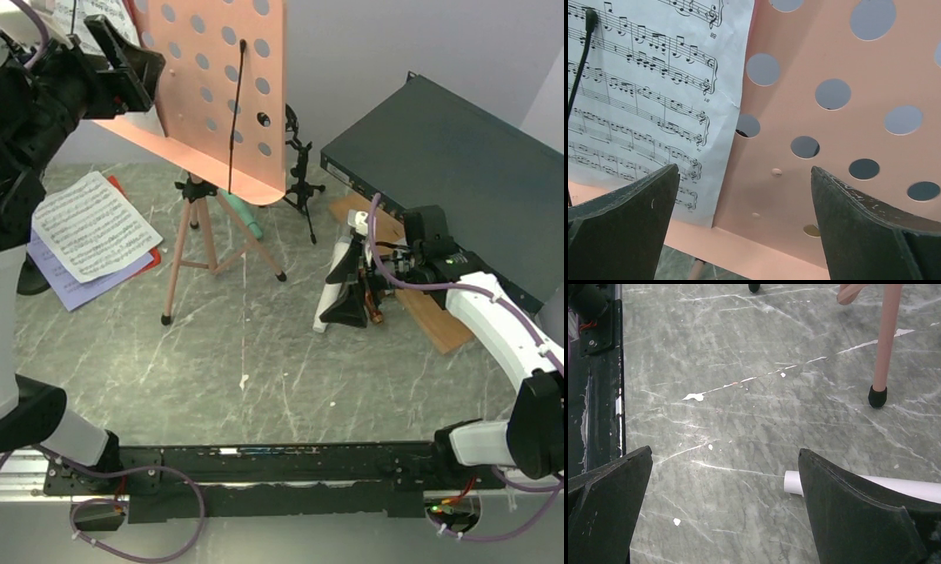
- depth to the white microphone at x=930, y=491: 24 cm
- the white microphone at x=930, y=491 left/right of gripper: right
